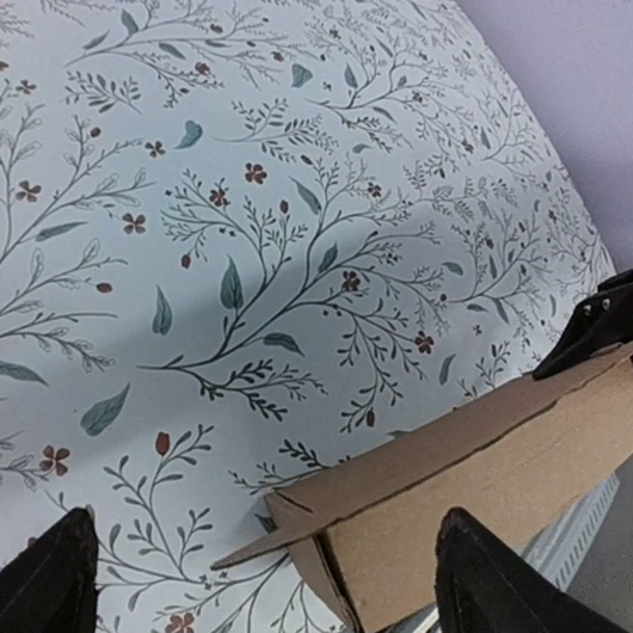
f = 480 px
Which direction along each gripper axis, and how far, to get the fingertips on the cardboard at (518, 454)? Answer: The hand-frame displacement from the fingertips to the cardboard at (518, 454) is 10.0 centimeters to the right, 4.1 centimeters down and 6.2 centimeters forward.
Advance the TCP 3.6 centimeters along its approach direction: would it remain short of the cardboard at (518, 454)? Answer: Yes
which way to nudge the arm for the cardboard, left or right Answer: Compared with the jaws, the cardboard is off to the right.
